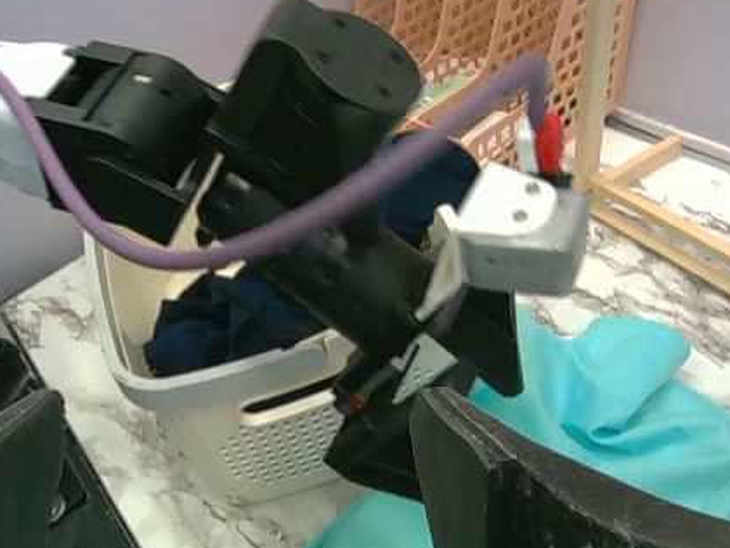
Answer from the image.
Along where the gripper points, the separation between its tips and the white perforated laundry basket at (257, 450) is 17 centimeters.
